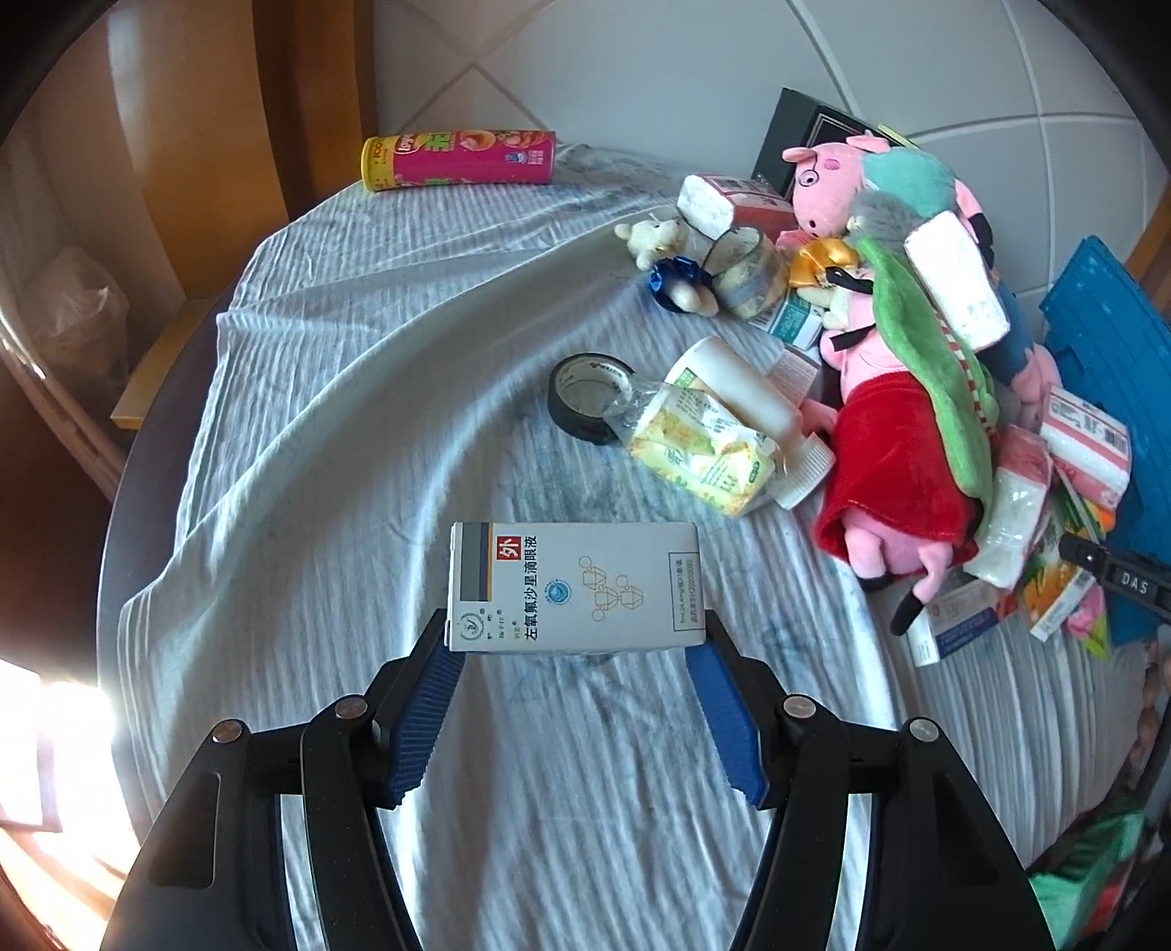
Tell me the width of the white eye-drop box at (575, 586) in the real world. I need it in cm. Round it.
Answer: 3 cm.
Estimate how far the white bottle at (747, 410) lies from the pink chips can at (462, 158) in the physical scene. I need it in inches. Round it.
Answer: 16 in.
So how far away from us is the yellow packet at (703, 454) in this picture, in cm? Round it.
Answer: 22 cm.
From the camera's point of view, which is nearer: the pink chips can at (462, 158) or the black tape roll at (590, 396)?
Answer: The black tape roll.
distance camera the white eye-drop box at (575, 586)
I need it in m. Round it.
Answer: 0.10 m.
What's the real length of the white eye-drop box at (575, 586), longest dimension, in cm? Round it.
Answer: 6 cm.
